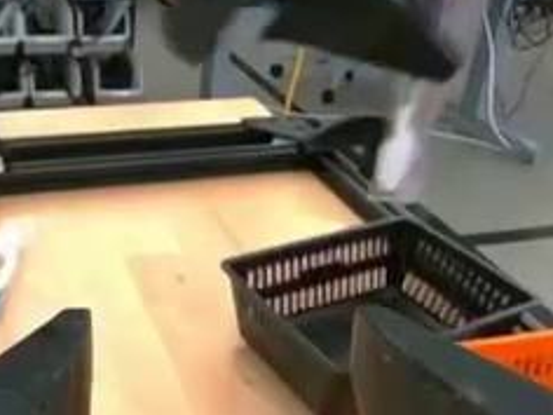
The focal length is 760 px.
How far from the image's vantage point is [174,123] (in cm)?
74.7

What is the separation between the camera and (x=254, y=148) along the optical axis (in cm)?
69.9

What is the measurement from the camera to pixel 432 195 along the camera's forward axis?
2691 mm

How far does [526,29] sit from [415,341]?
341.1 centimetres

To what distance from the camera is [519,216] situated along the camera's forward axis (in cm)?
261.9

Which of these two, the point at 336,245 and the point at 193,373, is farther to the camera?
the point at 336,245

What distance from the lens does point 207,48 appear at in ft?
0.833

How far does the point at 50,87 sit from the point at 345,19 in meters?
2.075

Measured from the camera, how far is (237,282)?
0.448 m

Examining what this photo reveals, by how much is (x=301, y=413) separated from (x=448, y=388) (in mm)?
360

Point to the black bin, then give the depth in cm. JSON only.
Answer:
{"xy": [366, 289], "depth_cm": 53.2}

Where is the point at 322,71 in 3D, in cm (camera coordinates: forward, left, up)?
(355.3, -19.2, 62.3)

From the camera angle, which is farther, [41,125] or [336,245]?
[41,125]

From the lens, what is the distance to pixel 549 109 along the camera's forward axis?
358.6 cm

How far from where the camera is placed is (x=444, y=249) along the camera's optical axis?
0.515 metres

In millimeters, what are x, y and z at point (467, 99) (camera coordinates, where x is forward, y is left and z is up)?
(3256, -756, 440)

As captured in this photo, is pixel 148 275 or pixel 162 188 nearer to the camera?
pixel 148 275

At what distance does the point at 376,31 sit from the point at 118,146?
1.325 ft
